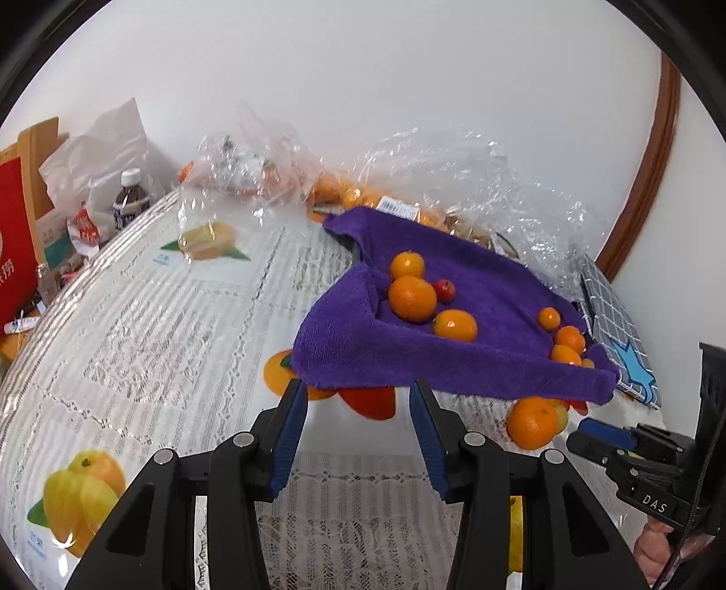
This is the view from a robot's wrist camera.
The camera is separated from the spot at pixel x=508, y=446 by 0.164 meters.
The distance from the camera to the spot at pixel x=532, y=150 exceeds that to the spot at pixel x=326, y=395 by 0.252 meters.
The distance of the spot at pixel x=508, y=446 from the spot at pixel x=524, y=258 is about 0.308 meters.
